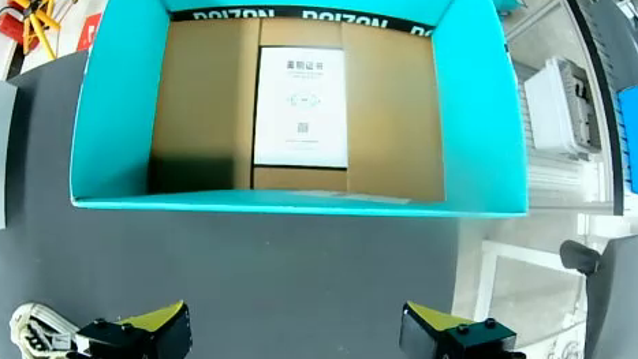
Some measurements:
Measured across, the paper card comes to 11.5 cm.
Seen from the camera, the paper card lies at a depth of 35.0 cm.
